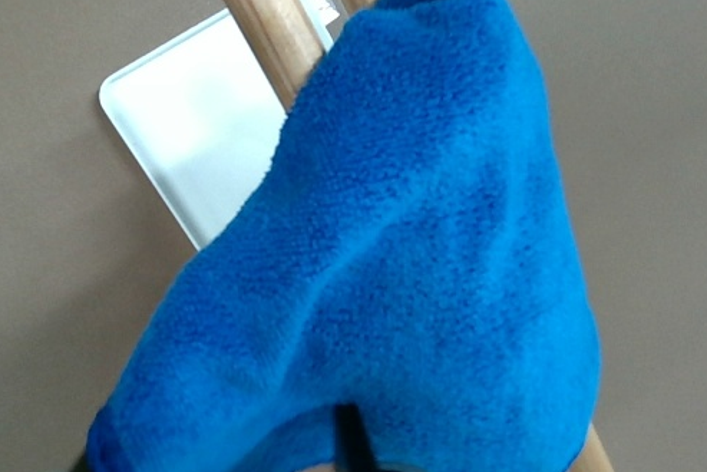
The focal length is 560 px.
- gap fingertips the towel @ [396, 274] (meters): 0.076
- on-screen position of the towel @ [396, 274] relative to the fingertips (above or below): above
